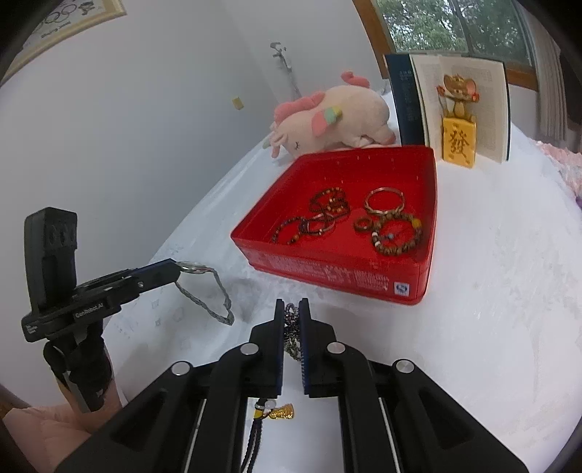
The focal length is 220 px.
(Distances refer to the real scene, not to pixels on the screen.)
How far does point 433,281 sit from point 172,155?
4.400ft

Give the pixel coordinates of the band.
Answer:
(215, 295)

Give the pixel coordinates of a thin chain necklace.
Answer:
[291,327]

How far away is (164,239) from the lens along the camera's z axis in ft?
3.719

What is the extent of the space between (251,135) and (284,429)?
1.765m

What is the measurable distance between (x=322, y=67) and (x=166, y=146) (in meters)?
1.330

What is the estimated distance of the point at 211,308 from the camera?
1.036 feet

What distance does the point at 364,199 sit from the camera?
0.346 metres

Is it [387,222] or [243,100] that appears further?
[243,100]

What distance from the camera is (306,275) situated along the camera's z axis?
262mm

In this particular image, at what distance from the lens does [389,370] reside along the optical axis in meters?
0.069

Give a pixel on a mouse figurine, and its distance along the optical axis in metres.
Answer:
(458, 120), 0.263 metres

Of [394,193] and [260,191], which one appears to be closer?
[394,193]

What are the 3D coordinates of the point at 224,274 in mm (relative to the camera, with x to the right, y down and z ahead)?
(-109, 43, 358)

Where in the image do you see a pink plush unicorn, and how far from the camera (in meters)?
[338, 116], 0.414 meters

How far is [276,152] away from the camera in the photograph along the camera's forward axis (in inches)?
21.03

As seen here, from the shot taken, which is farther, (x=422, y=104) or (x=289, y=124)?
(x=289, y=124)

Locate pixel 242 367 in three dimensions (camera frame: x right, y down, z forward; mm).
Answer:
(-17, 41, 68)

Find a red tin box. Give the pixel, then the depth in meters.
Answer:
(338, 276), 0.229 meters

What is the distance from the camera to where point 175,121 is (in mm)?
1041

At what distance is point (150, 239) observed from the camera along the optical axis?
3.491 feet
